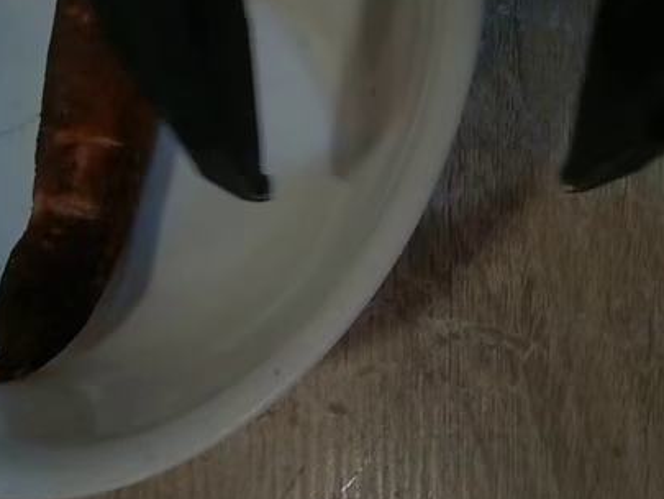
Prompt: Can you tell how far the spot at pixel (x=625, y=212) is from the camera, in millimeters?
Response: 130 millimeters

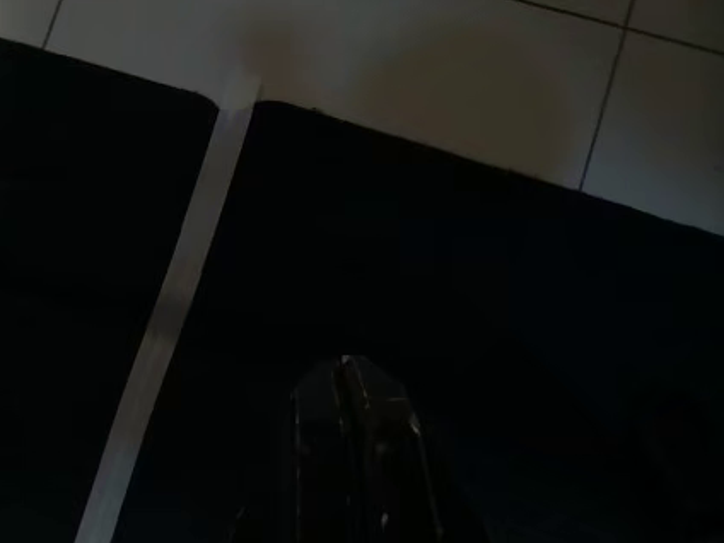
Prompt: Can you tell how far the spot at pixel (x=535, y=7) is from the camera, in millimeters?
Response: 751 millimeters

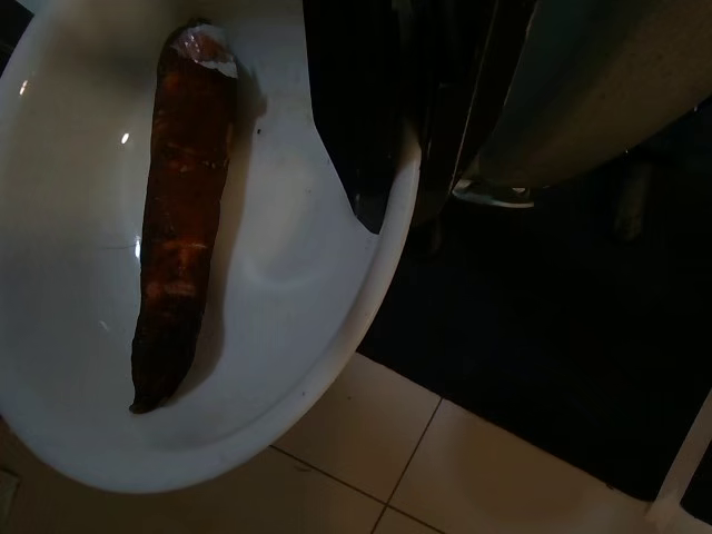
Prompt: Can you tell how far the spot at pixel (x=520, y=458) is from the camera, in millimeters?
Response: 659 millimeters

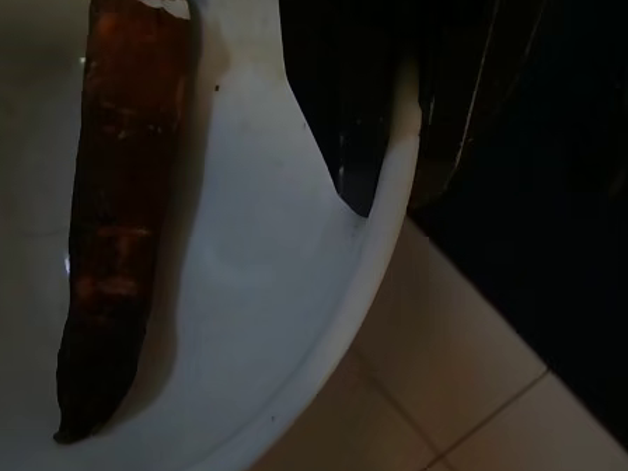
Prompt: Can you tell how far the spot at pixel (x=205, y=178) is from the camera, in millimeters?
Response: 139 millimeters

